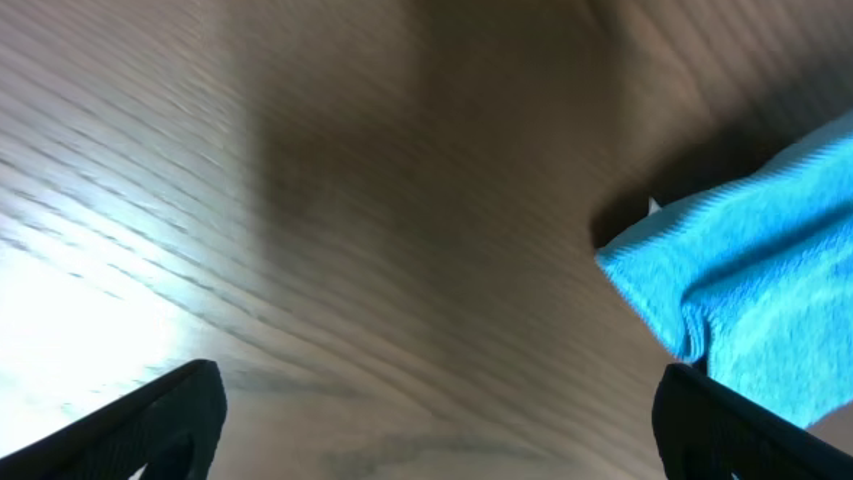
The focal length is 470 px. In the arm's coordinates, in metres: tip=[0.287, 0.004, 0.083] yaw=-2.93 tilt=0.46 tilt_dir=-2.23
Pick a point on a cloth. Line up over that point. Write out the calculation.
Cloth: pixel (752, 270)
Going straight down, the gripper lands at: (346, 267)
Gap right in the picture ≈ 0.211 m
Gap up in the picture ≈ -0.017 m
Picture right, in the arm's axes = (cos(yaw), sin(yaw)) = (cos(-2.93), sin(-2.93)) = (-0.978, -0.210)
Picture up, in the arm's axes = (-sin(yaw), cos(yaw)) = (0.210, -0.978)
Move = gap right · picture right + gap up · picture up = 0.211 · (-0.978, -0.210) + (-0.017) · (0.210, -0.978) = (-0.210, -0.028) m
New position = tip + move = (0.287, 0.004) + (-0.210, -0.028) = (0.077, -0.024) m
Length of the move = √((-0.210)² + (-0.028)²) = 0.212 m
Lined up before moving (within 0.02 m)? 0.212 ≥ 0.02, so no
